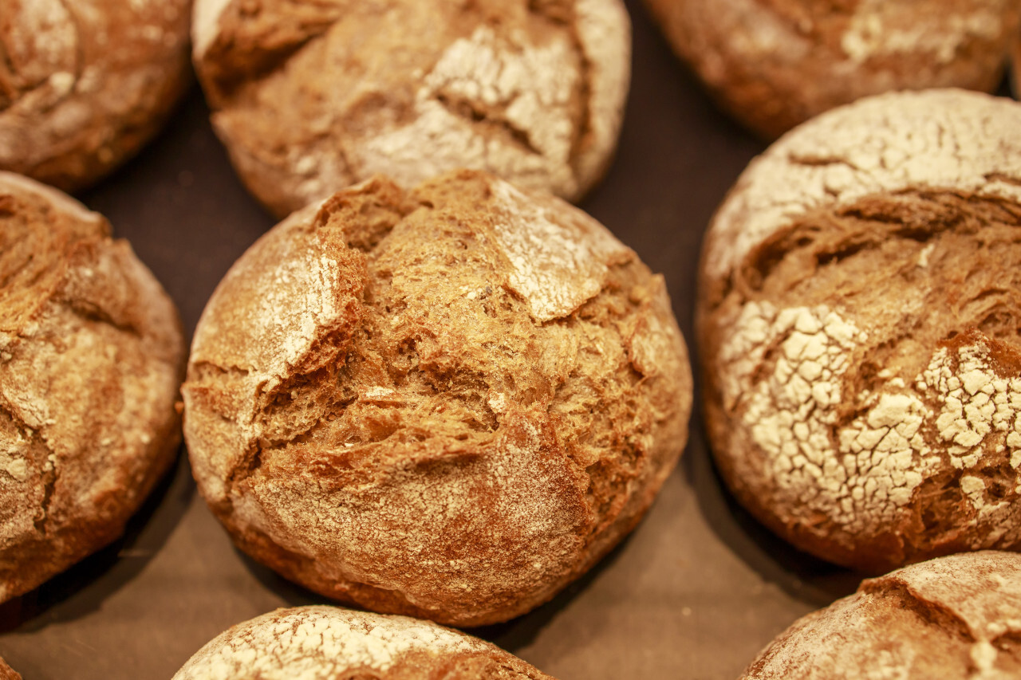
**Question:** For the flour-dusted bread roll @ (436, 395), is its width over 2.5 in? True or false?
**Answer:** true

**Question:** Please tell me the depth of the flour-dusted bread roll @ (436, 395) as seen from the camera. Tell me briefly.
**Answer:** About 7.4 in from the camera.

